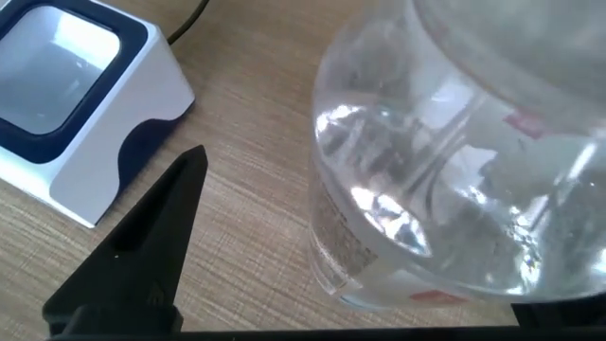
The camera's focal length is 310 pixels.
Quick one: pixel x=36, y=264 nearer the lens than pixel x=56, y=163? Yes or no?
No
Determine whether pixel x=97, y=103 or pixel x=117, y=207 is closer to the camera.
Pixel x=97, y=103 is the nearer one.
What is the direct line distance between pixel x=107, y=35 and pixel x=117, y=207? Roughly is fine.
I'd say 11 centimeters.
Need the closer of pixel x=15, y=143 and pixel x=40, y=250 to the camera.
Pixel x=15, y=143 is nearer the lens.
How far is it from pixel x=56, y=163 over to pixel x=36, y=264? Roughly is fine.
About 8 centimeters, straight-line.
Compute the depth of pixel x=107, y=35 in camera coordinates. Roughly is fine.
The camera is 19 centimeters from pixel x=107, y=35.
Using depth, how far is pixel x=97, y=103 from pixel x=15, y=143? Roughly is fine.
The distance is about 4 centimeters.
